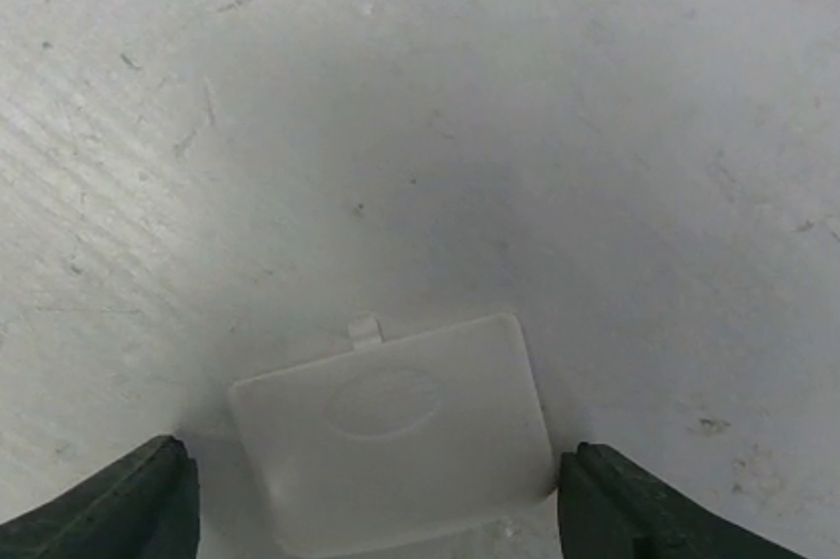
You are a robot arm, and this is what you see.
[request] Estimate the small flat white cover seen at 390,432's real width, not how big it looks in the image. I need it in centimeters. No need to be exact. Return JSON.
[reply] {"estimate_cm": 5}
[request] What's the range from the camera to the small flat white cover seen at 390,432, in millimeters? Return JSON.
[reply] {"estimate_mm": 149}
